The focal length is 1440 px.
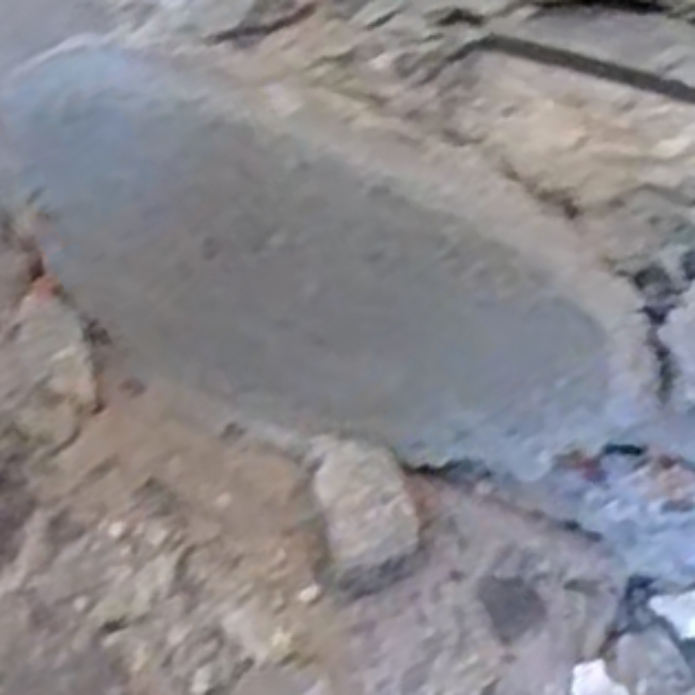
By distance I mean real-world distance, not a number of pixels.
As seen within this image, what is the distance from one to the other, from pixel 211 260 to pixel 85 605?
137 millimetres

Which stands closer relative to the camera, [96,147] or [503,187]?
[503,187]

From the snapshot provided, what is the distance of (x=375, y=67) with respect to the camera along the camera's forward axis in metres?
0.476

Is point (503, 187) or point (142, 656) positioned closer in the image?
point (503, 187)

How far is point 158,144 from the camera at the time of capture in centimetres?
50.8

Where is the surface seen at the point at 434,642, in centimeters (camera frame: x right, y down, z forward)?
(3.1, 10.7, 52.9)

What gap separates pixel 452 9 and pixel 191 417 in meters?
0.204

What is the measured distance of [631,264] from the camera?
471mm

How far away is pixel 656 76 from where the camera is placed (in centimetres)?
47.2

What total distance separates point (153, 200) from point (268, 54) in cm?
8.1

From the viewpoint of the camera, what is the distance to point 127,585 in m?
0.536

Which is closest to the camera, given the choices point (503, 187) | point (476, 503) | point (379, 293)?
point (503, 187)

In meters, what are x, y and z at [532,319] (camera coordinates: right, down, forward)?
(0.062, -0.009, 0.490)

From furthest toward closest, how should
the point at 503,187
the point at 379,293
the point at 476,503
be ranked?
the point at 476,503
the point at 379,293
the point at 503,187

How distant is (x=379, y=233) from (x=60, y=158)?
0.449ft

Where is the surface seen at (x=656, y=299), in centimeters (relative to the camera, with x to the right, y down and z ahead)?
(9.9, -1.6, 47.3)

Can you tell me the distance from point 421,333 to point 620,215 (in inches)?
3.55

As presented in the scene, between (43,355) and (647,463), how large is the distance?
248 millimetres

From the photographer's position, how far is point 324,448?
0.557 metres

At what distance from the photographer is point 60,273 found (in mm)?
607

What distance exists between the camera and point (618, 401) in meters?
0.497

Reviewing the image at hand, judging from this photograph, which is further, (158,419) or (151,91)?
(158,419)

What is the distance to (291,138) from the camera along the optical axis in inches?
18.82
